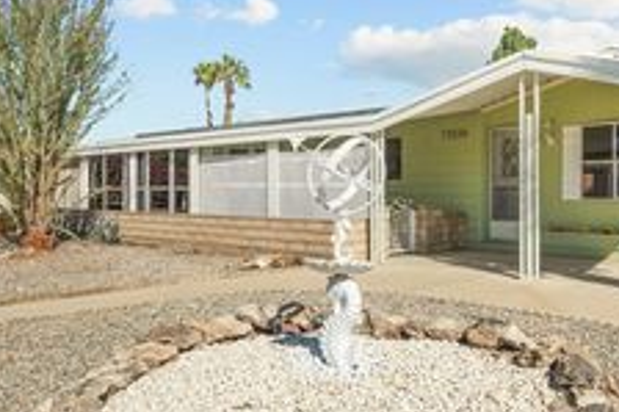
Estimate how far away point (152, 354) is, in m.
5.104
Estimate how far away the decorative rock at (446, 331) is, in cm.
568.2
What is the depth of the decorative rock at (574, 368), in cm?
448.0
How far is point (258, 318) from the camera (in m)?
5.977
